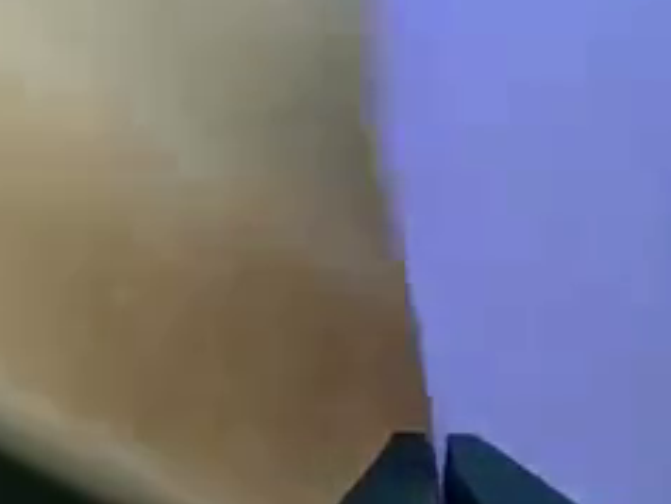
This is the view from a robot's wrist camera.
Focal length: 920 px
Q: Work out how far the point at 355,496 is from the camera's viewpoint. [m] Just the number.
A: 0.083
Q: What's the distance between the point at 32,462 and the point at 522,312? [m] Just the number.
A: 0.088
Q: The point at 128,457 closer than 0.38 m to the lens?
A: Yes
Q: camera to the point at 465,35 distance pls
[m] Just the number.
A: 0.152
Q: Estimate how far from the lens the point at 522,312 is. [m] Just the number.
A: 0.157
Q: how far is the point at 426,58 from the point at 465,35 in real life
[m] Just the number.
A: 0.007
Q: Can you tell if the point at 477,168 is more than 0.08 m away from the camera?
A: Yes
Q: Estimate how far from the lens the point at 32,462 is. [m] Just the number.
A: 0.157
